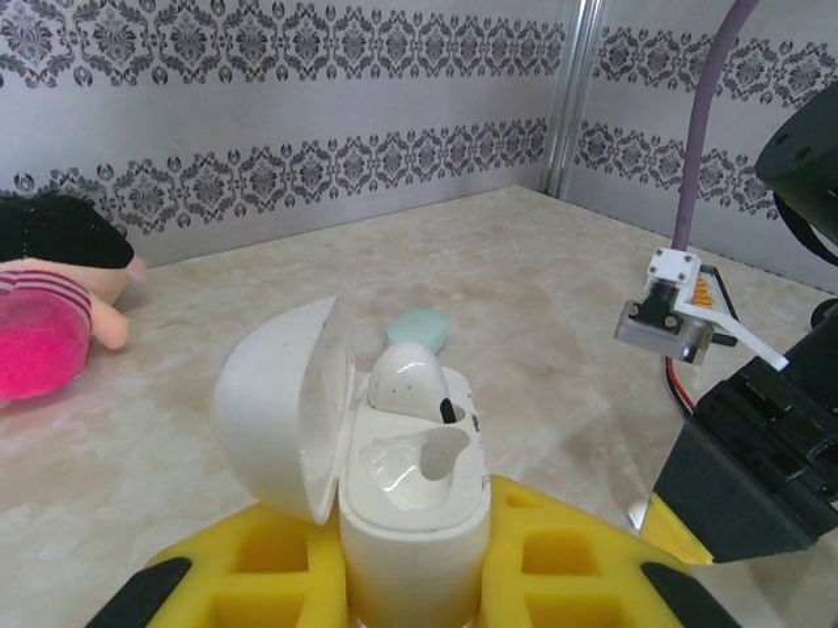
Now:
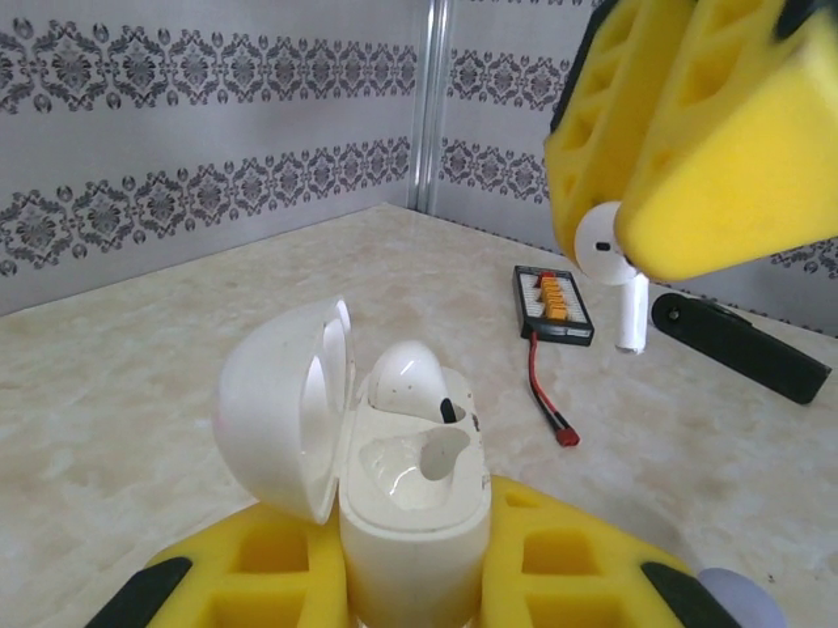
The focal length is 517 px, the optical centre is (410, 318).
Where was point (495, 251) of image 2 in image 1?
[630, 241]
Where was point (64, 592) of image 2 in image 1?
[229, 498]
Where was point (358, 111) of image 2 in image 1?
[499, 90]
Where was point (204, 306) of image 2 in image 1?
[343, 269]
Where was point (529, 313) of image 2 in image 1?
hidden
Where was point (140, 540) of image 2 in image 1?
hidden
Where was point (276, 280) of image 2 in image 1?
[409, 251]
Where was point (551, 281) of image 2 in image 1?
hidden
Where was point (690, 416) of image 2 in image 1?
out of view
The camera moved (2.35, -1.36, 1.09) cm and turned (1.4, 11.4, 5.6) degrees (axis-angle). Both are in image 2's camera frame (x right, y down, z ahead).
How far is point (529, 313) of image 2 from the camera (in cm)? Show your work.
Same point in image 1: hidden, so can't triangulate
Estimated depth ≈ 50.8 cm
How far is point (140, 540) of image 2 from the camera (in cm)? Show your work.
Same point in image 1: hidden, so can't triangulate
Estimated depth ≈ 27.3 cm
